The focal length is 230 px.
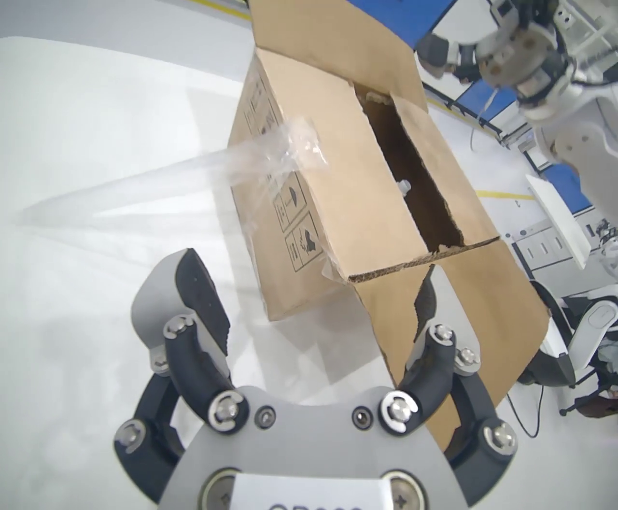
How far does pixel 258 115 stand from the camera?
218 millimetres

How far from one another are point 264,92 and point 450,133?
12.110 feet

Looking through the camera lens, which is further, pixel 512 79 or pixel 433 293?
pixel 512 79

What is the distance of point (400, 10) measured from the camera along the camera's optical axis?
2.05m

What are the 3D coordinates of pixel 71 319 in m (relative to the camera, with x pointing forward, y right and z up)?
(0.190, -0.214, -0.057)

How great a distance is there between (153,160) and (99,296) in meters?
0.18

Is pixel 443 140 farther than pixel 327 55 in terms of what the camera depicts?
Yes

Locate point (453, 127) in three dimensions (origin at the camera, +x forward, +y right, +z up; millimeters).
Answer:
(3202, 1992, 1830)

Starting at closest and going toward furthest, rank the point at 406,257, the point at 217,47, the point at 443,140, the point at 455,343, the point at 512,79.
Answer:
the point at 455,343 < the point at 406,257 < the point at 512,79 < the point at 443,140 < the point at 217,47

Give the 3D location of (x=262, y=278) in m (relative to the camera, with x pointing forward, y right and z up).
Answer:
(0.264, -0.058, -0.026)

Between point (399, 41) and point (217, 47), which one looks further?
point (217, 47)

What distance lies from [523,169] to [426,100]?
5843mm

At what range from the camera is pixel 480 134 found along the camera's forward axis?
3.78 m

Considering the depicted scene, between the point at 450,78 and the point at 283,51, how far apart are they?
3.99m

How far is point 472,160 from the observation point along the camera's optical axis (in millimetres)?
3043

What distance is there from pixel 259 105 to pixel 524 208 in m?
4.63

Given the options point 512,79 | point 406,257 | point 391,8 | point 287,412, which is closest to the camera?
point 287,412

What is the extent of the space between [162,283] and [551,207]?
73.74 inches

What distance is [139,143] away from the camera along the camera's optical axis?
0.28m

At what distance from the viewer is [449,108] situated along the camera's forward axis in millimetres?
3439

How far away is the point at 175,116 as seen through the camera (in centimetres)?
32.3

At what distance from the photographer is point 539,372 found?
1.39m

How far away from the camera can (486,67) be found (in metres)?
0.24
